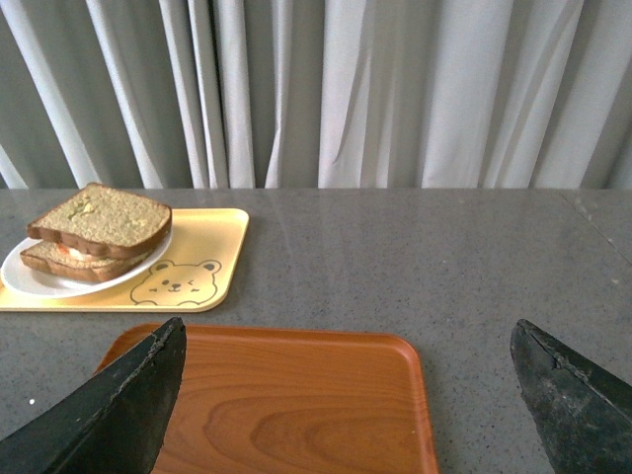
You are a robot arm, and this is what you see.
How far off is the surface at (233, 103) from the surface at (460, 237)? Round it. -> 40 cm.
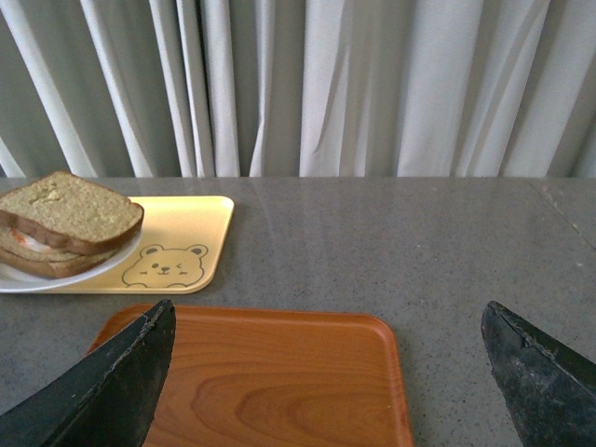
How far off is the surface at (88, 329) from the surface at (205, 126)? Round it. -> 39 cm.
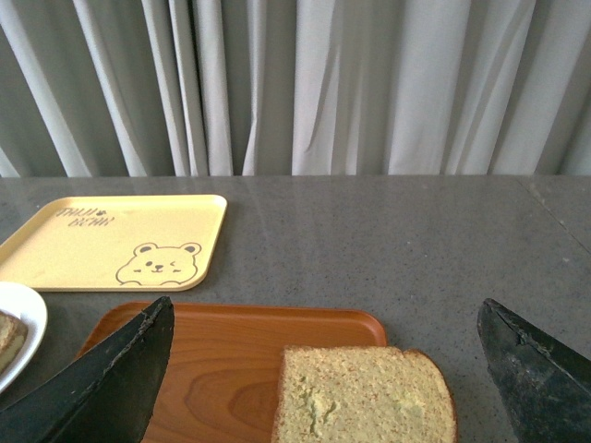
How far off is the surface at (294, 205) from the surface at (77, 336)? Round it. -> 36 cm.
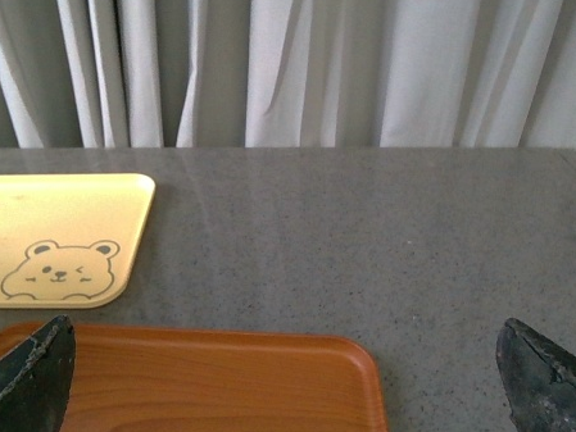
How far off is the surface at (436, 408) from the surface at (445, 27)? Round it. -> 42 cm.
